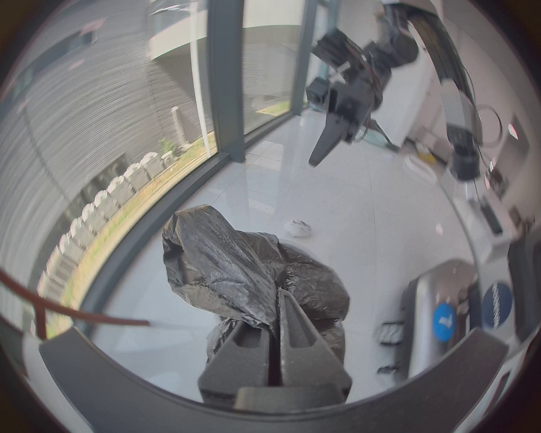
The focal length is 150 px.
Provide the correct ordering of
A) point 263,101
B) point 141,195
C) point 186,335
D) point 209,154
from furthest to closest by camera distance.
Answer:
point 263,101, point 209,154, point 141,195, point 186,335

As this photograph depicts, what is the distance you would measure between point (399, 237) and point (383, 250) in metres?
0.169

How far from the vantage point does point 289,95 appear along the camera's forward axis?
152.2 cm

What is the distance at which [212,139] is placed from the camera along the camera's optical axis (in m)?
0.808

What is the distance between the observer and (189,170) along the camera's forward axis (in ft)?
2.417

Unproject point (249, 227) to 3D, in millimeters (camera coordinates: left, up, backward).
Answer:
(89, -47, -618)

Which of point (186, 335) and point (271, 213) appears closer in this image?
point (186, 335)

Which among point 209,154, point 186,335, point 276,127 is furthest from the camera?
point 276,127

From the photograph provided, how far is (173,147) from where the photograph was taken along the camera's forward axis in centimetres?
58.5

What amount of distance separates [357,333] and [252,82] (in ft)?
5.120

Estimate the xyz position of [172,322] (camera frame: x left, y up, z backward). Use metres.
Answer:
(0.325, -0.351, -0.361)

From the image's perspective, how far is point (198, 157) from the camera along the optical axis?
0.764 metres

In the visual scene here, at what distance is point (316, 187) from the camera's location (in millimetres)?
805

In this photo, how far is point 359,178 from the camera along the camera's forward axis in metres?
0.910

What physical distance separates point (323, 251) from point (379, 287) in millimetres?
275

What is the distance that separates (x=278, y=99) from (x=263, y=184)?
1219 mm

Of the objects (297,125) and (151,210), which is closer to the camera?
(151,210)

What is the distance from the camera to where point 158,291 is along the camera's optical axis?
0.417 meters

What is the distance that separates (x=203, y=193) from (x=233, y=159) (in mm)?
338

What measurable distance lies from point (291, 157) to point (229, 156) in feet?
1.426

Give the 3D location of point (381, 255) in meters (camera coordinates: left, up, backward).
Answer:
(-0.497, -0.173, -0.549)

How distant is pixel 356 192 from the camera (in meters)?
0.806

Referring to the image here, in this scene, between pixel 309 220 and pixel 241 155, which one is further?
pixel 241 155
